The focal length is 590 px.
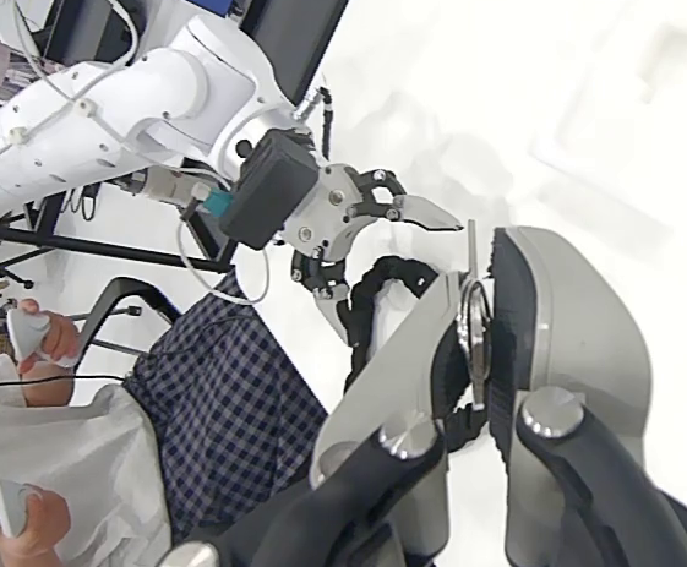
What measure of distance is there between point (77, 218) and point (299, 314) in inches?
108.28

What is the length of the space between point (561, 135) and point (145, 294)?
0.910 metres

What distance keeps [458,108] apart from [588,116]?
6.79 inches

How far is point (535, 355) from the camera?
0.301 ft

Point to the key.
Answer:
(469,255)

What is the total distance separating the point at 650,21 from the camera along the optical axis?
38.4cm

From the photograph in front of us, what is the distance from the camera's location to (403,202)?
1.485 feet

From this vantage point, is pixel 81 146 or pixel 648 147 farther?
pixel 81 146

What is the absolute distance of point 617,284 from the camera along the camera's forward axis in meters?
0.412

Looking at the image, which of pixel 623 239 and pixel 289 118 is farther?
pixel 289 118

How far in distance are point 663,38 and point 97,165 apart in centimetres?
45.7

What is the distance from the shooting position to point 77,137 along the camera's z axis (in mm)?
516

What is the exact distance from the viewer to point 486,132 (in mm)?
532

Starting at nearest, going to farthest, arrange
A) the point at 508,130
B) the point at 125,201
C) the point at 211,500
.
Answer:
the point at 508,130 → the point at 211,500 → the point at 125,201

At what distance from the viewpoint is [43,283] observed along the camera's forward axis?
3.515 metres

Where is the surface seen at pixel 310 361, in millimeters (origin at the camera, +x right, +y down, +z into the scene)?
(-38, 87, 700)

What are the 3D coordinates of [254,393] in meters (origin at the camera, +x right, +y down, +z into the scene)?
(-0.122, 0.151, 0.876)

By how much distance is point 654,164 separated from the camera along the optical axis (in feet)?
1.202
